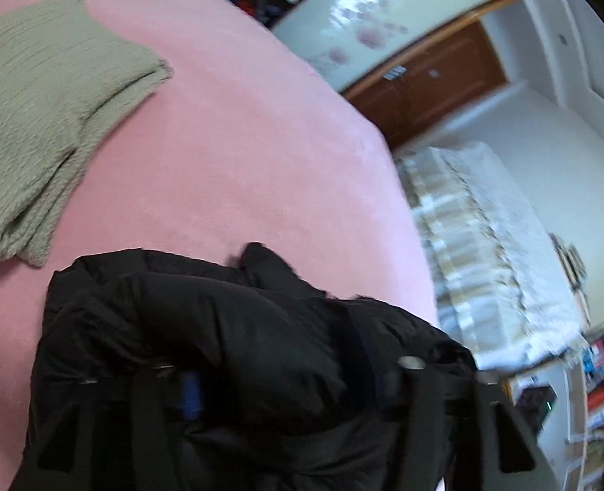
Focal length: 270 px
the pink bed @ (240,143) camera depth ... 15.0 inches.
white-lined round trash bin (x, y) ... Not in the image.
